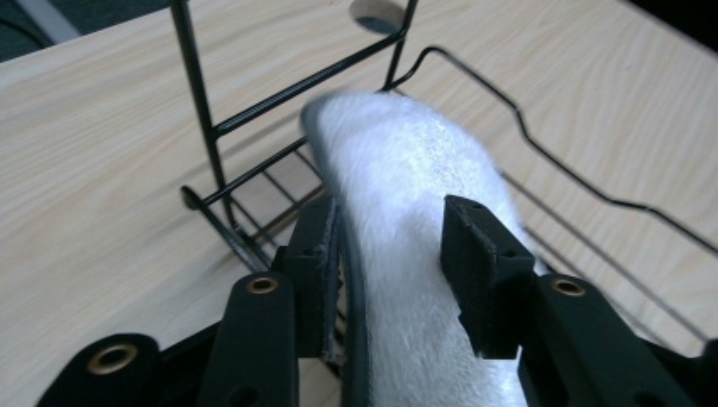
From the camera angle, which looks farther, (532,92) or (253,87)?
(532,92)

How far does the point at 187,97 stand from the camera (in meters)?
0.210

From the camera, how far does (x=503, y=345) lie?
0.257 ft

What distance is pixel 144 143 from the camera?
19.1cm

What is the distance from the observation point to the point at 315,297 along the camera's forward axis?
75 mm

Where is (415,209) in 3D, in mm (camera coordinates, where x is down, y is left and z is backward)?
(2, -20, -129)

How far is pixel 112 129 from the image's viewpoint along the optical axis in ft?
0.626

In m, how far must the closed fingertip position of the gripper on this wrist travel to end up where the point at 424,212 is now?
0.020

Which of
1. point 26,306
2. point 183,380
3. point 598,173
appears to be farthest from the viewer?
point 598,173

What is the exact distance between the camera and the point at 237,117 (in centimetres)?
12.7

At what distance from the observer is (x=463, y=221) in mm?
90

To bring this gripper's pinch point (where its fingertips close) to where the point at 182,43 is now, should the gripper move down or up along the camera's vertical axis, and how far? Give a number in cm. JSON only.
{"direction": "up", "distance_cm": 4.8}

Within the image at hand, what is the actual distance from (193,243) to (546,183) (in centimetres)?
20.5

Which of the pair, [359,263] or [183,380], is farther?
[359,263]

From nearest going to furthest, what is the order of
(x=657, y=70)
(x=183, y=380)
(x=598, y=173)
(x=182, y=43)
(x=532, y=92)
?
1. (x=183, y=380)
2. (x=182, y=43)
3. (x=598, y=173)
4. (x=532, y=92)
5. (x=657, y=70)

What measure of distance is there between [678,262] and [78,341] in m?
0.309

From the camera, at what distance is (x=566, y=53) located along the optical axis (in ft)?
1.015

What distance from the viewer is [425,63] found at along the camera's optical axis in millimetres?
266

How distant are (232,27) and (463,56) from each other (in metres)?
0.168

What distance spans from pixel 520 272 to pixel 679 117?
1.071 feet

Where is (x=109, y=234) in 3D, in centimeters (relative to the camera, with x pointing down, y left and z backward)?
(1.4, 11.2, -16.4)

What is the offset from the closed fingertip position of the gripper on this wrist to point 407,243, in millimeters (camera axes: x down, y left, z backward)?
(5, -6, -4)

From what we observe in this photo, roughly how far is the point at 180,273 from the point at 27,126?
11.4cm

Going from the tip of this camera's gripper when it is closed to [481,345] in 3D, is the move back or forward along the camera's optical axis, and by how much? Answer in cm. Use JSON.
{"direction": "back", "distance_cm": 3.4}

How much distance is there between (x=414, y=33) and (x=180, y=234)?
22.3cm

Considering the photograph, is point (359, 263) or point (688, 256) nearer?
point (359, 263)

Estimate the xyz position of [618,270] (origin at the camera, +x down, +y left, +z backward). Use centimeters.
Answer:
(3.8, -14.6, -20.5)
